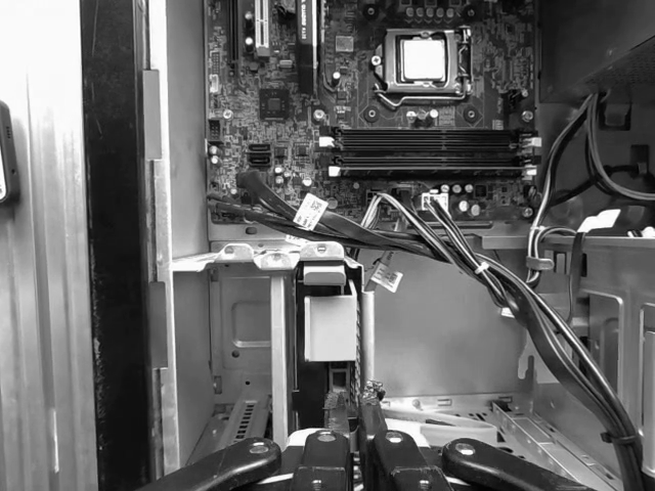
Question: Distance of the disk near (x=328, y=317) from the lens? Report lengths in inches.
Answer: 6.3 inches.

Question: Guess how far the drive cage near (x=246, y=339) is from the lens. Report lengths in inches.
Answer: I'd estimate 12.3 inches.

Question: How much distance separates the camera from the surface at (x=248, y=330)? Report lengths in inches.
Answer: It's 12.3 inches away.

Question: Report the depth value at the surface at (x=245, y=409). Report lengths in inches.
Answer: It's about 11.5 inches away.

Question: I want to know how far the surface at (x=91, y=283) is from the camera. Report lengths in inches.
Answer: Its depth is about 5.5 inches.

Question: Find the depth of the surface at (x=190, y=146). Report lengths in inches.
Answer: 10.2 inches from the camera.

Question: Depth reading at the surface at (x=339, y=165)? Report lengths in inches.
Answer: It's about 11.2 inches away.

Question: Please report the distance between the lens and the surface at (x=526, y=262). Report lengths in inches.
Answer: 11.6 inches, roughly.

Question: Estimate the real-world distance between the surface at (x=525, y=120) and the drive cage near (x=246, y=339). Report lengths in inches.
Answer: Looks like 10.6 inches.

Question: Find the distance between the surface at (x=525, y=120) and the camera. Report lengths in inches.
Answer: About 11.9 inches from the camera.

